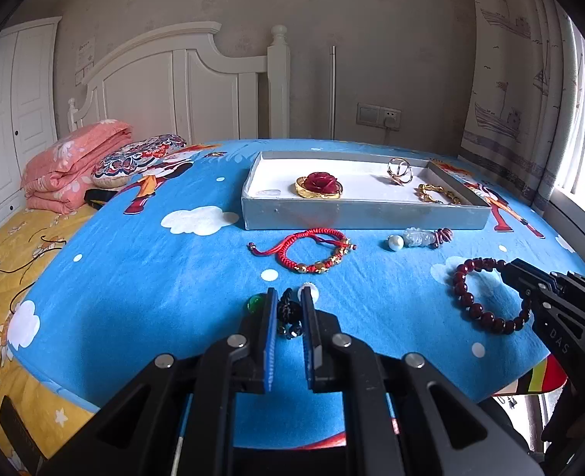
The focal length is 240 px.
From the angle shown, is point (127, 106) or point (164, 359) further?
point (127, 106)

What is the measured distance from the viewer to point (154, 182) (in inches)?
13.29

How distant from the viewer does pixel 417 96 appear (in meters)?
0.705

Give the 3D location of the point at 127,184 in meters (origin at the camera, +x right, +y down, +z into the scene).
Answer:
(-0.292, -0.095, 0.340)

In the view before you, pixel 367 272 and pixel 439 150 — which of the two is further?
pixel 439 150

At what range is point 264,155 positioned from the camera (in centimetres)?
34.4

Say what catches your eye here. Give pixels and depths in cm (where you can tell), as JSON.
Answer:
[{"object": "pinkish knotted cord", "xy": [443, 237]}, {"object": "shallow grey tray", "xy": [360, 215], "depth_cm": 21.4}, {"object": "gold bamboo-style bangle", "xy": [439, 194]}, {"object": "green bead", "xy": [256, 304]}, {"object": "white pearl", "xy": [394, 243], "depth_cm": 19.5}, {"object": "white headboard", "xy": [183, 80], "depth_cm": 78.1}]

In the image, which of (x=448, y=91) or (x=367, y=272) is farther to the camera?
(x=448, y=91)

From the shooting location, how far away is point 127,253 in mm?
189

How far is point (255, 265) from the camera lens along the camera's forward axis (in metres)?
0.183

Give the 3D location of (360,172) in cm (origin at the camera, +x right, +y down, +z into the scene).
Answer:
(10.5, -10.1, 35.0)

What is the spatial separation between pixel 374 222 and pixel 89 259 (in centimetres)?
29.5

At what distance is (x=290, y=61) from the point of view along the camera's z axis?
2.360 ft

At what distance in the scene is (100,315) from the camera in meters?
0.128

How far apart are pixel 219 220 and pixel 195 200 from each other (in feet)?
0.225

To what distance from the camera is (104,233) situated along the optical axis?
217mm

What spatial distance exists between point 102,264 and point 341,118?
896mm

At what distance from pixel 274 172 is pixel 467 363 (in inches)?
12.40
